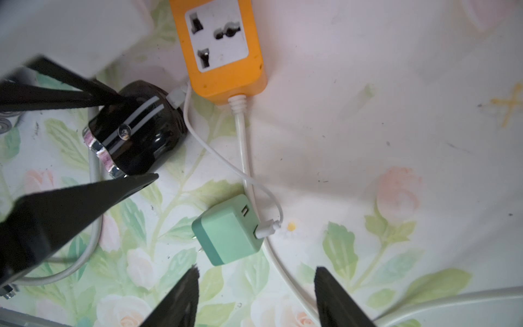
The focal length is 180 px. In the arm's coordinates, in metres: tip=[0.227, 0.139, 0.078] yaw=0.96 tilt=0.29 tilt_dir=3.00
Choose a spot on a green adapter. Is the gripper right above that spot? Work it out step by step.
Green adapter: pixel (226, 229)
Spot straight below the gripper: (265, 230)
Offset right in the image: about -0.029 m
Offset up in the image: about 0.001 m
Image right, in the arm's axes = (cos(yaw), sin(yaw)) = (cos(0.96), sin(0.96)) = (0.574, 0.819)
Image up, in the arm's axes = (-sin(yaw), cos(yaw)) = (-0.819, 0.574)
Move = offset right * image right + offset up * image up = -0.029 * (0.574, 0.819) + 0.001 * (-0.819, 0.574) = (-0.017, -0.023) m
Target = tip + move = (0.227, 0.139) + (-0.017, -0.023) = (0.210, 0.116) m
Distance to move = sqrt((-0.017)^2 + (-0.023)^2) = 0.029 m
Lined up (within 0.02 m)? 0.029 >= 0.02, so no
